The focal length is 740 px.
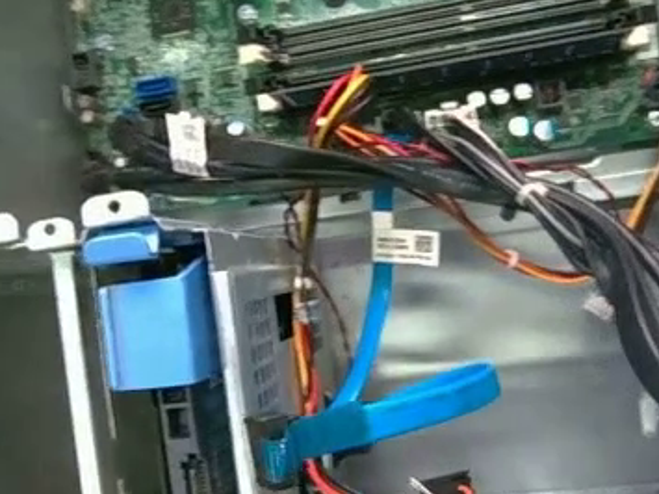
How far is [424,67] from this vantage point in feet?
0.91

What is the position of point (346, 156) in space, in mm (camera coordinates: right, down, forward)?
(5, -29, 239)

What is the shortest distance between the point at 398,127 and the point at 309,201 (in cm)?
4.2

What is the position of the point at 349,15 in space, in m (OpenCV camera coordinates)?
(0.008, -0.095, 0.308)

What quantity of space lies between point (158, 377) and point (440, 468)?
0.18 meters

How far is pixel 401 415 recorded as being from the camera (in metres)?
0.21

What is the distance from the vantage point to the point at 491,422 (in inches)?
12.40

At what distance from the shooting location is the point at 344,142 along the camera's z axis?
268mm

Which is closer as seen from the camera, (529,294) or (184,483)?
(184,483)

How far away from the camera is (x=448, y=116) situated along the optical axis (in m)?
0.27

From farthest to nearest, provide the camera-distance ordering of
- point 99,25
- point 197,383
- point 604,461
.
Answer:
point 99,25 → point 604,461 → point 197,383

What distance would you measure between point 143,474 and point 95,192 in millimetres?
150

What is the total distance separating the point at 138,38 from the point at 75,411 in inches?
7.80

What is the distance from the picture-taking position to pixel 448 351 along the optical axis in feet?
1.05

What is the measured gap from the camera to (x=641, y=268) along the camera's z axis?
0.702 ft

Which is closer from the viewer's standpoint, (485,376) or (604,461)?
(485,376)

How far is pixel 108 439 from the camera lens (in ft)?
0.60
